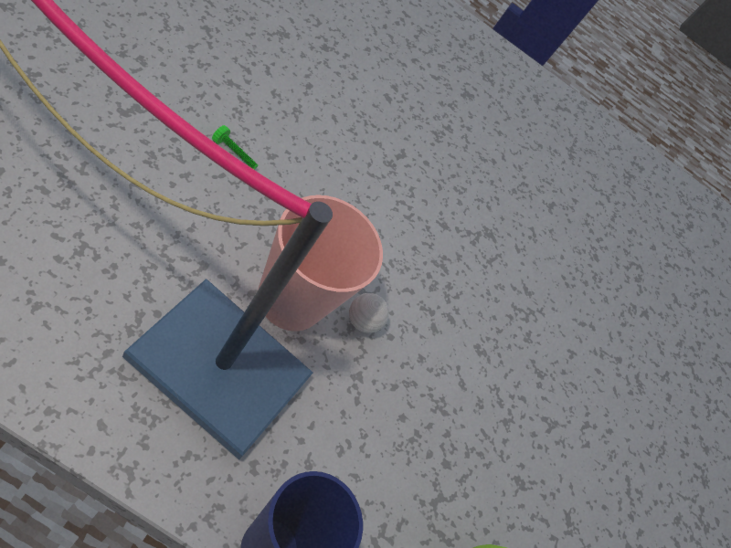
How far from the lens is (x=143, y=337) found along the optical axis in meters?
0.572

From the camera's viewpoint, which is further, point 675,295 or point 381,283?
point 675,295

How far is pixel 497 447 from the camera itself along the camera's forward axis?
67.7 cm

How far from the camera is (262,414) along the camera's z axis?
58.2 centimetres

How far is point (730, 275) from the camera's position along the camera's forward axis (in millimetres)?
964

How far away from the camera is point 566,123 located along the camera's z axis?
97.9 cm

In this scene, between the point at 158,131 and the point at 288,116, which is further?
the point at 288,116

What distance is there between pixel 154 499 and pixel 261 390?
4.61 inches

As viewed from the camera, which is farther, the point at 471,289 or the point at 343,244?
the point at 471,289

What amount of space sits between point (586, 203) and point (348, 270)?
16.36 inches

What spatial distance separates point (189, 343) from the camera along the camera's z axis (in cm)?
58.5

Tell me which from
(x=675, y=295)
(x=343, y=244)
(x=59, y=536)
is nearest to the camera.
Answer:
(x=343, y=244)

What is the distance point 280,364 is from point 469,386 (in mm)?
198

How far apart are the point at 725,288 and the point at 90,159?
79.6 cm

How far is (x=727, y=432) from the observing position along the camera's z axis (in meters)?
0.815

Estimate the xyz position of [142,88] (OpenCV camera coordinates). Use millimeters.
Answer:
(-135, -113, 432)

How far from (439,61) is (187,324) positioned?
525 mm

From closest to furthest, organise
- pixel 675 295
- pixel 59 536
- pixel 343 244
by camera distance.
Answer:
pixel 343 244 < pixel 675 295 < pixel 59 536

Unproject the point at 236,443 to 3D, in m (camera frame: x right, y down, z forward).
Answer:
(-0.102, 0.133, 0.561)

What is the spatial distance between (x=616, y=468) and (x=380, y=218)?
1.155 feet

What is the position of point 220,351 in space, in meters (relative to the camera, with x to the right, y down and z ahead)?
(-0.117, 0.062, 0.575)

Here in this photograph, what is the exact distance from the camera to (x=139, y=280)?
2.002 ft

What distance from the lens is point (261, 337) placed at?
2.017 feet
